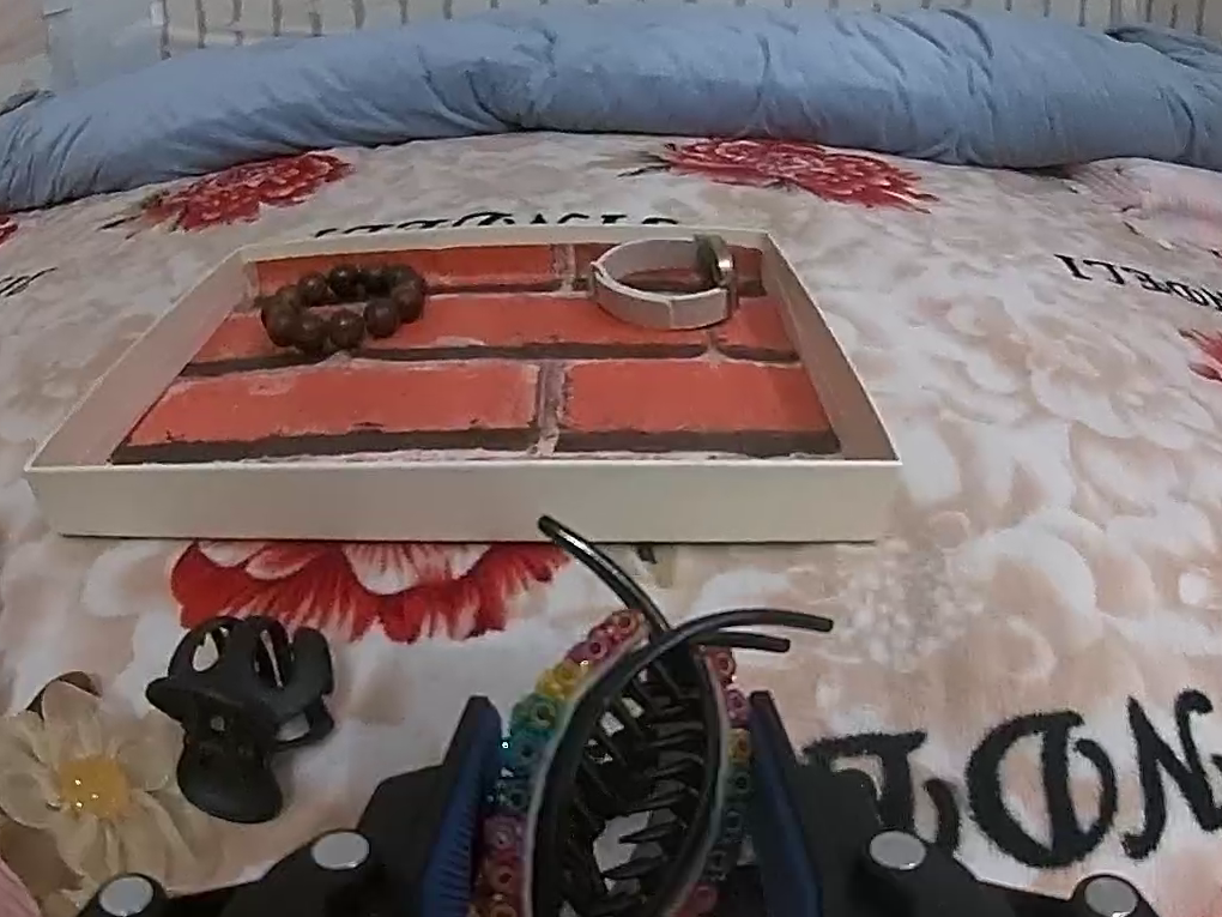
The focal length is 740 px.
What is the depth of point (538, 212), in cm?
51.1
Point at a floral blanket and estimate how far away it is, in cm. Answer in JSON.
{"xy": [1214, 604], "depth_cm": 20.9}
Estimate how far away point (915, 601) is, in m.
0.222
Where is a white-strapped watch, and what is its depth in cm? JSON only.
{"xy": [695, 253], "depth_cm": 38.5}
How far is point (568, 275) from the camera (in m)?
0.417
